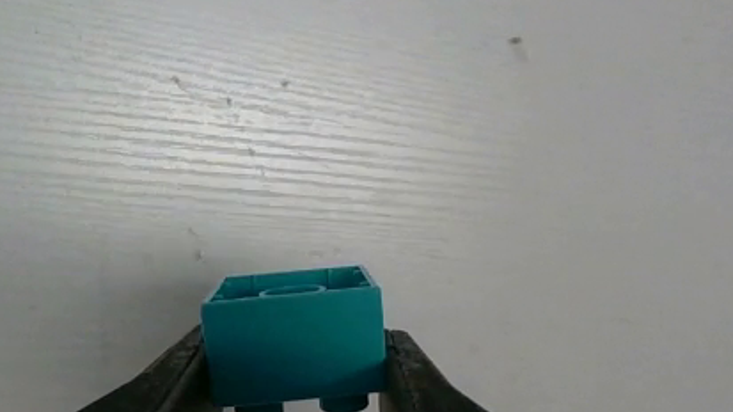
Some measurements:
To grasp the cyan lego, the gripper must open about 1.3in.
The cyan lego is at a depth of 4.9in.
